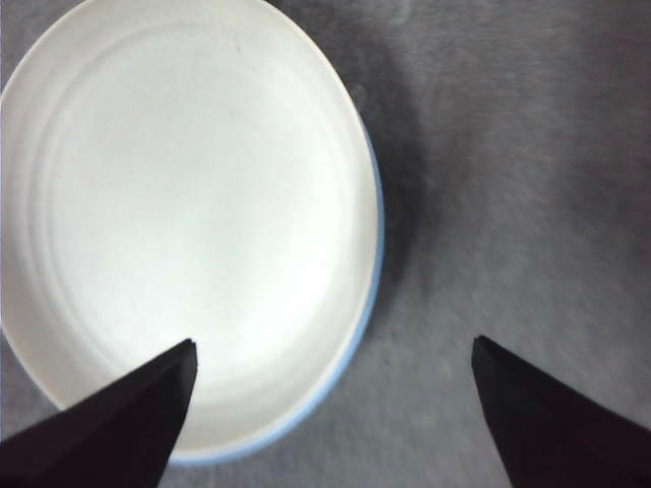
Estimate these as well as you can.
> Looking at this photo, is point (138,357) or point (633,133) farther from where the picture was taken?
point (138,357)
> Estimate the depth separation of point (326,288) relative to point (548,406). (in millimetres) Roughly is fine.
112
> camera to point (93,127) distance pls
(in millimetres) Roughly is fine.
238
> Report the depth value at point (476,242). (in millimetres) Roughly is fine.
184
